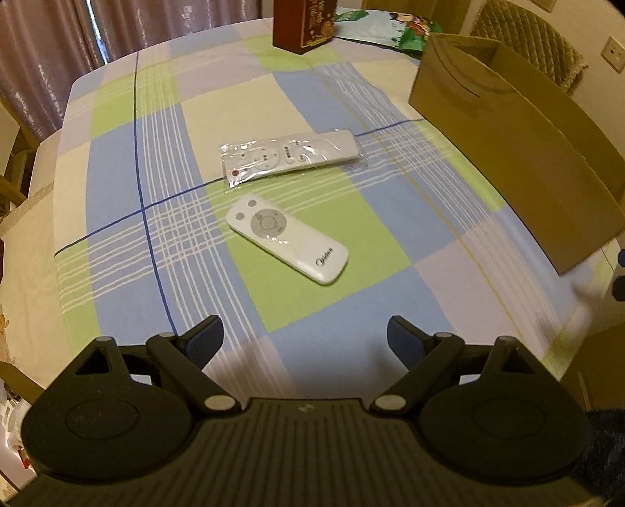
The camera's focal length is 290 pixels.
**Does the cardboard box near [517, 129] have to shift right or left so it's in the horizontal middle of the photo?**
Left.

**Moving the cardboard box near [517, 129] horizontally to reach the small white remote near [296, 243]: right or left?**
Left.

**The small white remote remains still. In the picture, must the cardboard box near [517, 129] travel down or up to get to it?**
Down.

